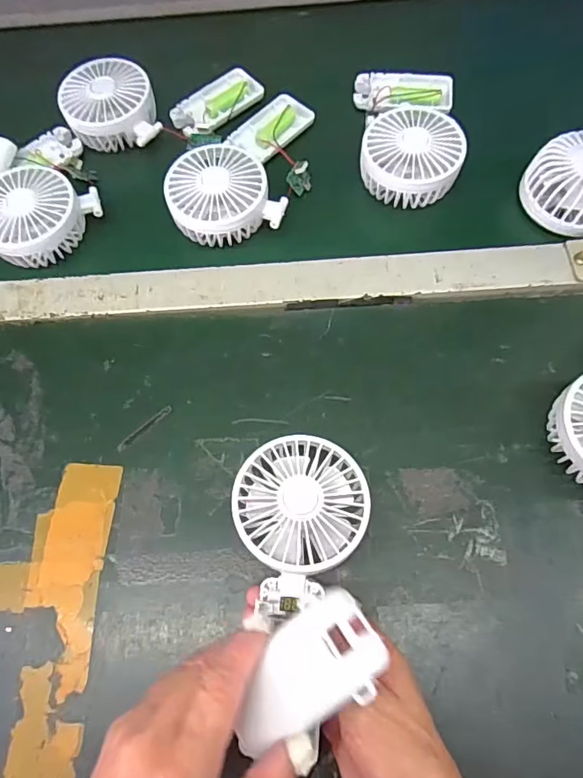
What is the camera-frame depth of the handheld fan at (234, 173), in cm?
46.4
